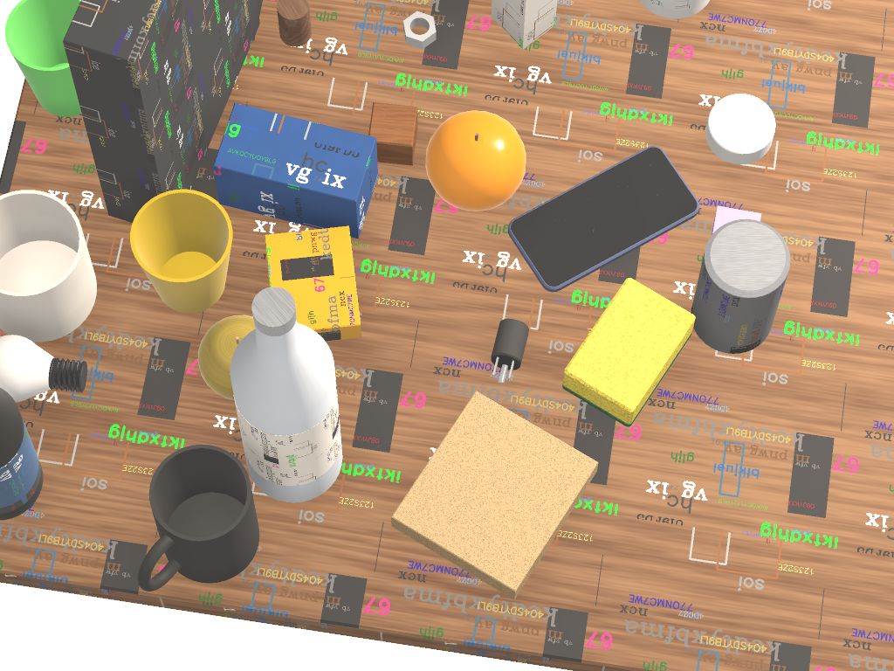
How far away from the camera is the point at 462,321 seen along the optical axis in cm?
214.4

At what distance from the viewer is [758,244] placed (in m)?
2.04

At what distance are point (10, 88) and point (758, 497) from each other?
133.0cm

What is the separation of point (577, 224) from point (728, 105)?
0.16 metres

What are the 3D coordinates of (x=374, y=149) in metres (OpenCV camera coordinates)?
(-0.058, -0.149, 2.136)

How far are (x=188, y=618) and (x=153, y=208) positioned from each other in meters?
0.87

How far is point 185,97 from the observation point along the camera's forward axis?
6.808 ft

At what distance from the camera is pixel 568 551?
2069mm

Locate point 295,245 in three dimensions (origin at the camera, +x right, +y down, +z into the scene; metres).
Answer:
(-0.122, -0.072, 2.138)

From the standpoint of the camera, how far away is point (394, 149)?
2172mm

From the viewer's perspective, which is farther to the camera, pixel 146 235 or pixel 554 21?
pixel 554 21

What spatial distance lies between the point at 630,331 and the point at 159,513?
1.306ft

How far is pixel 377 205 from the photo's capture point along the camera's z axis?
2.18 m

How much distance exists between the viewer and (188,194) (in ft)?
6.85

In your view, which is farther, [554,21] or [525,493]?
[554,21]

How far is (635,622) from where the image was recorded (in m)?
2.05
